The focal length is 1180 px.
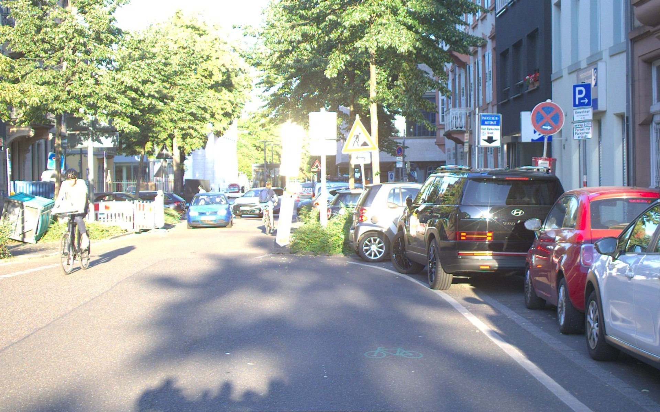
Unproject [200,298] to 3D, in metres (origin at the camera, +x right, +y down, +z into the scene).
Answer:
(-1.69, 1.28, 15.72)

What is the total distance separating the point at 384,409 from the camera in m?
8.04

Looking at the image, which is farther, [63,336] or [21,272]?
[21,272]

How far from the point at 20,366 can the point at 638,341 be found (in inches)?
201

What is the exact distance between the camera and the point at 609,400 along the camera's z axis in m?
8.60

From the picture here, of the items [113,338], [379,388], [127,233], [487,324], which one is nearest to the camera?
[379,388]

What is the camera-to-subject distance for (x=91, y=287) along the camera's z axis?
17.7 m

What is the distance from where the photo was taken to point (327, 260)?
2363cm

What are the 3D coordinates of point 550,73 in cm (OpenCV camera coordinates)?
(671, -385, 3544)

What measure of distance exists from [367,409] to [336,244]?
17.5 m

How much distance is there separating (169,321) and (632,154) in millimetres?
15685

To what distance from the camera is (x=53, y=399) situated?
840 centimetres

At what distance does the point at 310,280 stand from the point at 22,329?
6547 millimetres

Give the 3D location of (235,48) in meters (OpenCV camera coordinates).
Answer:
(-6.17, -10.22, 78.76)

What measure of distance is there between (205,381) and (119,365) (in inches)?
43.0

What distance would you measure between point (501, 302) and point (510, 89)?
85.1 ft

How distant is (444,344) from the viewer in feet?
37.3

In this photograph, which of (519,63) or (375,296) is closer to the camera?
(375,296)

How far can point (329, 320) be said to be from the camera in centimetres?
1330

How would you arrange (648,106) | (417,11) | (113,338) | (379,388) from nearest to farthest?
1. (379,388)
2. (113,338)
3. (648,106)
4. (417,11)

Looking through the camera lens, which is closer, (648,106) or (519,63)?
(648,106)

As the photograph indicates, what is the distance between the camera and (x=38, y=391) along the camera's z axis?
8706 mm

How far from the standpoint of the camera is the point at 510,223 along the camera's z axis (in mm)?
15609
